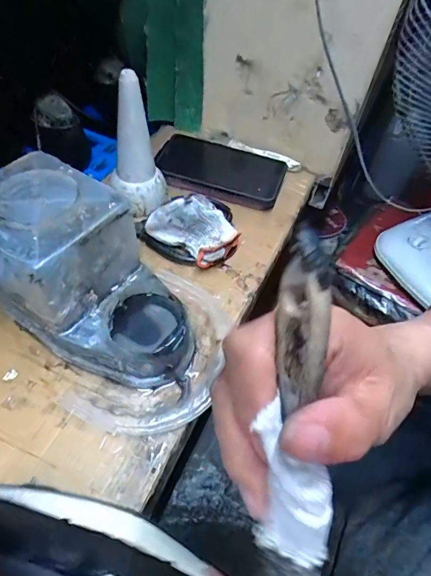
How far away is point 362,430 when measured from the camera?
5.48 inches

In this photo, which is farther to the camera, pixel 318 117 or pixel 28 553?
pixel 318 117

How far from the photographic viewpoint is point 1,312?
1.224ft

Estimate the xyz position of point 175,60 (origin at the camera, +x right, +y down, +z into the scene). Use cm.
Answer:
(-5.0, -28.5, 50.9)

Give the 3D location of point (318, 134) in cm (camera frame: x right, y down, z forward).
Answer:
(12.9, -19.2, 50.9)

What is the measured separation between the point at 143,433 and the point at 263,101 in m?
0.413

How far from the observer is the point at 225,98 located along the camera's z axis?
1.703ft

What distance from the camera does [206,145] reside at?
0.516m

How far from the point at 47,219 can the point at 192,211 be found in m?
0.144

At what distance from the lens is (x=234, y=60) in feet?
1.581

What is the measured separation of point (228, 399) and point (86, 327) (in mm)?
208

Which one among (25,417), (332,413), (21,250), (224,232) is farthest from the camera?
(224,232)

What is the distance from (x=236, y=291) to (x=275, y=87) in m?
0.265

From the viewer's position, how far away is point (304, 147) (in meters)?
0.529

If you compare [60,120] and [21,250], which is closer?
[21,250]

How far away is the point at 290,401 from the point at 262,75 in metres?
0.455

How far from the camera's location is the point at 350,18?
42.3 centimetres

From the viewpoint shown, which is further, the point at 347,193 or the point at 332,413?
the point at 347,193

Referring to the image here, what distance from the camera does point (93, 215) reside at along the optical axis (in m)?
0.302

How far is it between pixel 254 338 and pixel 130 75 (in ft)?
1.051

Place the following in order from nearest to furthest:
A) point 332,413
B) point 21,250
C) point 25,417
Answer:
point 332,413
point 21,250
point 25,417

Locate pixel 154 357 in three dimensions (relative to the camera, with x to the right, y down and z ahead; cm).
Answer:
(-4.8, 5.4, 31.6)

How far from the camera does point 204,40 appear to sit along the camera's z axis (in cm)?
47.0
